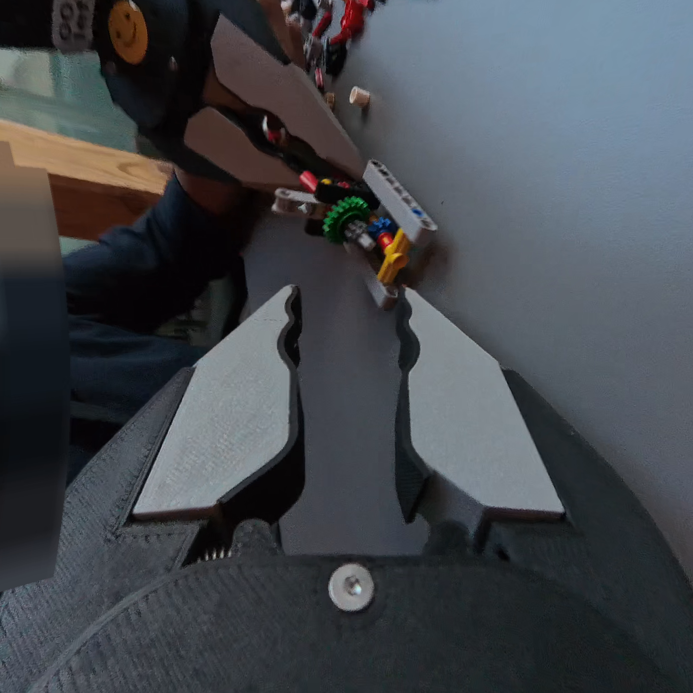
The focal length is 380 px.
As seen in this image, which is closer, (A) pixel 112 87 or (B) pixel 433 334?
(B) pixel 433 334

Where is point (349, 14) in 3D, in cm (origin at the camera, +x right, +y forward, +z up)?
(0.1, 19.9, 18.5)

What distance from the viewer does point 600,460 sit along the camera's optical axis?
7.2cm

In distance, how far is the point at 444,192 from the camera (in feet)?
0.465

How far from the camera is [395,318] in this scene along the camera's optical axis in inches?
6.61

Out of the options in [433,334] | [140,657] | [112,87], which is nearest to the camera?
[140,657]

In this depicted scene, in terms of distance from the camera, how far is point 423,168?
15.3 cm

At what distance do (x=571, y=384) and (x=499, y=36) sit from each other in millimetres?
115

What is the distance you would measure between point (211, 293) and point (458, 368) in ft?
1.786

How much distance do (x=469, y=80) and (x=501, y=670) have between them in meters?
0.162

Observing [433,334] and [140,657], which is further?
[433,334]

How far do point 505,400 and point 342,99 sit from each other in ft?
0.693

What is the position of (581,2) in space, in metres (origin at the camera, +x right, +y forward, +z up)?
(0.063, 0.097, 0.093)

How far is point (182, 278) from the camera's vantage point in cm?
42.4

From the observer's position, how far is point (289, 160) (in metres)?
0.188

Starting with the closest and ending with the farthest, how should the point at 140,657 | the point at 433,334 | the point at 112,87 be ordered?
1. the point at 140,657
2. the point at 433,334
3. the point at 112,87

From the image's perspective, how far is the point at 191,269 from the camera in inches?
16.48

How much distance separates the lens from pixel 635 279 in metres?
0.086

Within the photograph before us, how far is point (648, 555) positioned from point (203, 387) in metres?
0.087

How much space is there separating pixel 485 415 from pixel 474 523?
0.024 metres

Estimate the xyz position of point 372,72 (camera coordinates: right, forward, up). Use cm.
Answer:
(1.3, 19.0, 14.5)

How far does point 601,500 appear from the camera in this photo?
66mm
